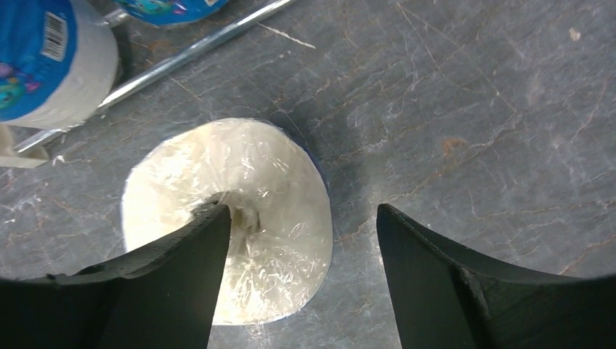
(1) Say how far the point at [128, 39] is from the point at [415, 115]. I need it in centimetres. Digits only.
Solution: 25.1
(2) Could you check which is nearer to the camera, the point at [205, 335] or the point at [128, 39]?
Solution: point at [205, 335]
(3) How do the point at [120, 131] and the point at [180, 249] compare, which is closer to the camera?
Solution: point at [180, 249]
